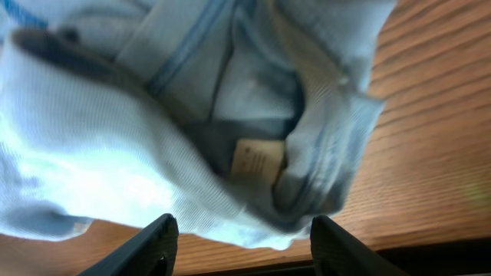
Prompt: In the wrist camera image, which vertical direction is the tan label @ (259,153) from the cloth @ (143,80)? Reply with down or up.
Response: Down.

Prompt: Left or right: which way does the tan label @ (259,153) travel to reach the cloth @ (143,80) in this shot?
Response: Left.

